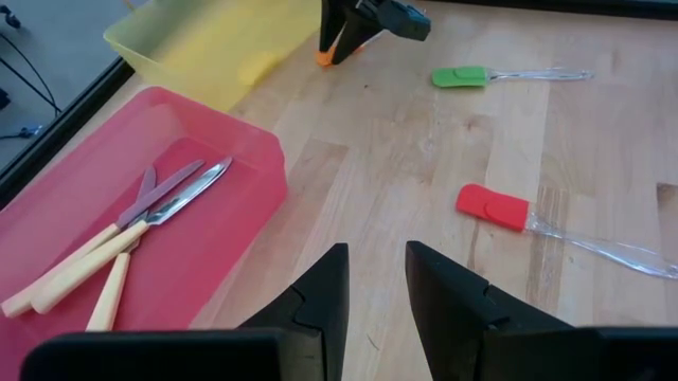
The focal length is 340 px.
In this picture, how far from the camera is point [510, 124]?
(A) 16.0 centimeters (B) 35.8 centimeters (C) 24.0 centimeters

B

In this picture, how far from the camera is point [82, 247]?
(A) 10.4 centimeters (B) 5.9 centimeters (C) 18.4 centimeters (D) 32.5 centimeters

D

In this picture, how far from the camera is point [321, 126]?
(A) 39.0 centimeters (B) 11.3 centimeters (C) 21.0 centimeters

A

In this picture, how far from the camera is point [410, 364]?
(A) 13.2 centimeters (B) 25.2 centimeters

B

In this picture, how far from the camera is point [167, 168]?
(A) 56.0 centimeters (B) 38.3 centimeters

B

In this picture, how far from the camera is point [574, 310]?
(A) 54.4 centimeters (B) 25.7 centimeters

B

